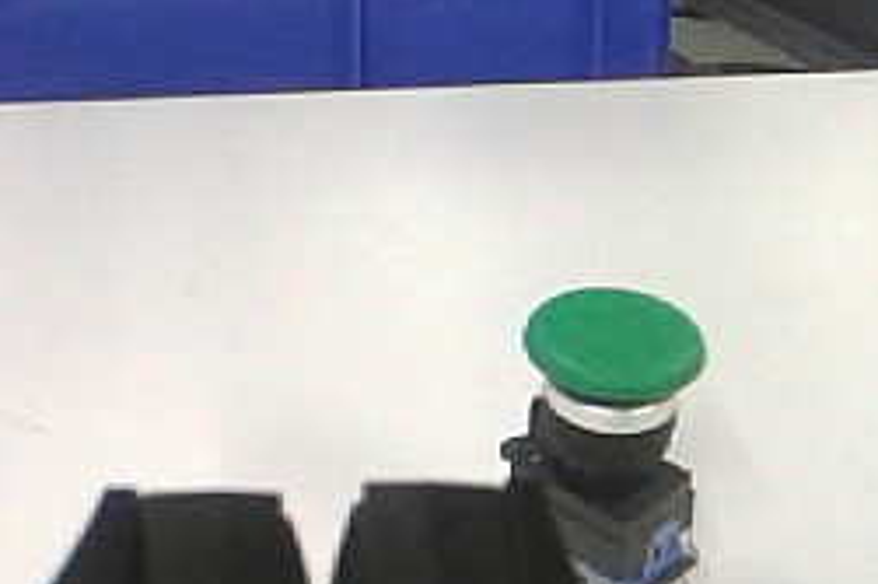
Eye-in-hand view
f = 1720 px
* **the green button grip opening:** 4 cm
